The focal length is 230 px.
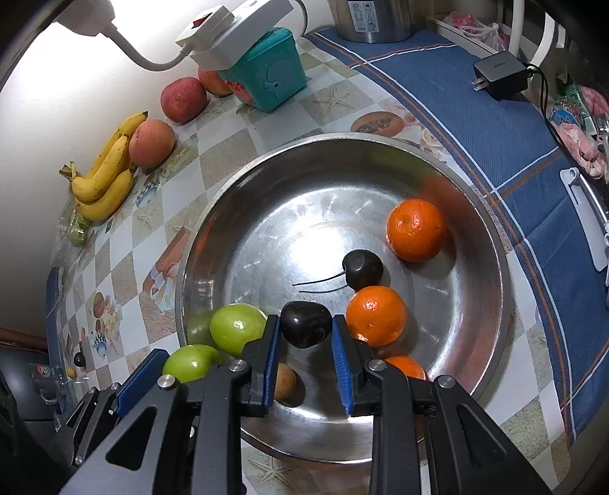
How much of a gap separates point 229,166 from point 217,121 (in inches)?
3.93

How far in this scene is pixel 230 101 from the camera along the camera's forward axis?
0.850 feet

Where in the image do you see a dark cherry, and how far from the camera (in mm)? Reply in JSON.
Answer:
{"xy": [305, 324], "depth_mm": 114}

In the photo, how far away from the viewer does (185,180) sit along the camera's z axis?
0.237 metres

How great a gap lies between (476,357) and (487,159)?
165mm

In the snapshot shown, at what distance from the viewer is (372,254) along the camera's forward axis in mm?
143

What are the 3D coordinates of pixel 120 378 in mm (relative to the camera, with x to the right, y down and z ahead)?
(-249, 158, 214)

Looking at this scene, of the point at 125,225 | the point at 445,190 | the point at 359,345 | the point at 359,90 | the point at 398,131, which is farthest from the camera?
the point at 125,225

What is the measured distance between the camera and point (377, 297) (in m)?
0.125

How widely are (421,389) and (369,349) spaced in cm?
3.0

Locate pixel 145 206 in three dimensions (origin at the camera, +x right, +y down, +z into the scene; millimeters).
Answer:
(-210, -73, 253)

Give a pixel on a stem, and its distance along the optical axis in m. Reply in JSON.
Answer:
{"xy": [328, 278], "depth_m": 0.151}

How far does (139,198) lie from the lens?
26.4cm

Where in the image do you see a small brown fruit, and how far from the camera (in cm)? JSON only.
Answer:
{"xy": [286, 382], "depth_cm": 13.8}

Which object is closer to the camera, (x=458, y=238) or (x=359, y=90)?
(x=458, y=238)

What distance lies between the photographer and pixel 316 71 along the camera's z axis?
0.227 m

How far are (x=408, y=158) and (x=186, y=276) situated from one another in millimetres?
186

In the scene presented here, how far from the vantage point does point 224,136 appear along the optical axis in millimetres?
237

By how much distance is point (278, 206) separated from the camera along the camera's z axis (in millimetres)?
187

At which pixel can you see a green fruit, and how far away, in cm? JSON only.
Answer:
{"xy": [238, 327], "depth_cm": 14.1}

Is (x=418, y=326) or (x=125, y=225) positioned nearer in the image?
(x=418, y=326)
